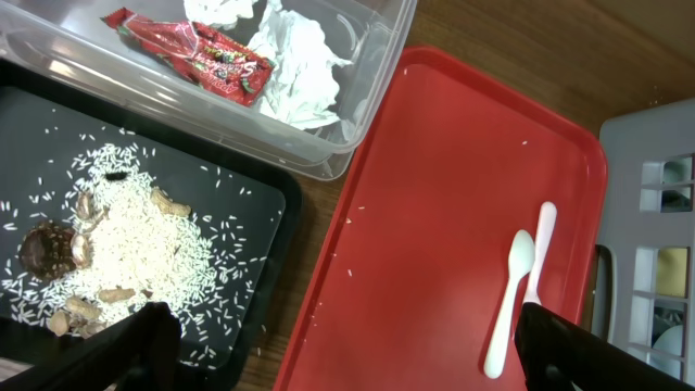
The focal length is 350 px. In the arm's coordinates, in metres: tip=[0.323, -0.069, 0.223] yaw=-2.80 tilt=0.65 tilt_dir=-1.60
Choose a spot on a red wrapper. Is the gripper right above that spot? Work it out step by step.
Red wrapper: pixel (211, 60)
Spot straight below the gripper: (277, 269)
Error right in the image ≈ -0.065 m
Error up in the image ≈ 0.177 m
Image right, in the arm's axes = (cos(yaw), sin(yaw)) = (cos(-2.80), sin(-2.80)) = (-0.942, -0.335)
Image up, in the arm's axes = (-sin(yaw), cos(yaw)) = (0.335, -0.942)
Move = error right × image right + error up × image up = -0.065 × (-0.942, -0.335) + 0.177 × (0.335, -0.942) = (0.121, -0.145) m
Goal = tip + move = (0.323, -0.069) + (0.121, -0.145) = (0.444, -0.214) m
Length of the move = √(0.121² + (-0.145)²) = 0.189 m
Lined up (within 0.02 m)? 0.189 ≥ 0.02, so no
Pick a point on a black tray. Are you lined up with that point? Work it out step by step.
Black tray: pixel (41, 104)
Spot straight below the gripper: (277, 269)
Error right in the image ≈ -0.193 m
Error up in the image ≈ 0.130 m
Image right, in the arm's axes = (cos(yaw), sin(yaw)) = (cos(-2.80), sin(-2.80)) = (-0.942, -0.335)
Image up, in the arm's axes = (-sin(yaw), cos(yaw)) = (0.335, -0.942)
Move = error right × image right + error up × image up = -0.193 × (-0.942, -0.335) + 0.130 × (0.335, -0.942) = (0.225, -0.058) m
Goal = tip + move = (0.323, -0.069) + (0.225, -0.058) = (0.548, -0.127) m
Length of the move = √(0.225² + (-0.058)²) = 0.232 m
Lined up (within 0.02 m)? 0.232 ≥ 0.02, so no
